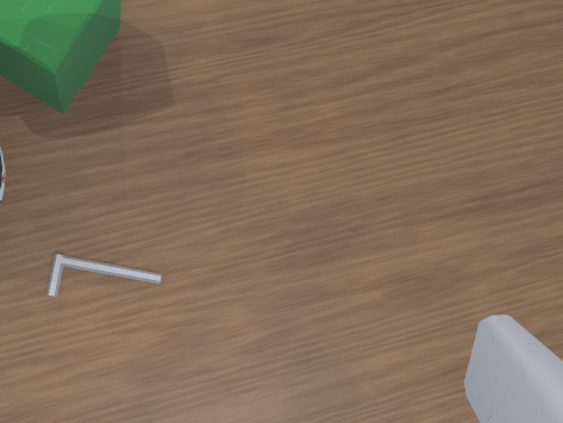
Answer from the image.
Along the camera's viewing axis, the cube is 7.8 inches out.
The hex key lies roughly 5.5 inches from the fingertips.
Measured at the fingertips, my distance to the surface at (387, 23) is 8.8 inches.
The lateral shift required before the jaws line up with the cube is 1.8 inches left.
